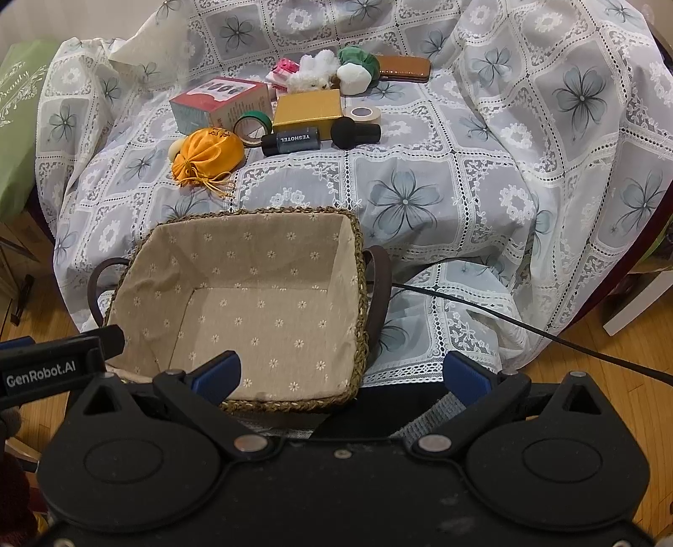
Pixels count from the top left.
I want the depth gap: how far behind the orange pouch at pixel <208, 158> is the white plush toy at pixel <313, 74>? No need to be exact.
Answer: Something like 68 millimetres.
How far is it from the orange pouch at pixel <208, 158> over to the white plush toy at pixel <313, 74>? No need to be exact.
Answer: Straight line: 202 millimetres.
What is the distance between the camera and point <320, 211>? No need to be exact.
Answer: Roughly 305 millimetres.
Next: point <129, 187> or point <574, 169>, which is closer to the camera?
Answer: Point <574, 169> sits closer.
What distance is point <492, 274> from the camera at? No need to be exact.
Answer: Its depth is about 322 millimetres.
Please estimate how far point <129, 187> lies from point <492, 274>. No need to be exact.
Answer: Around 487 millimetres.
how far away is point <377, 396> from the camera in this shot
No need to be exact.
Answer: 214 millimetres, roughly.
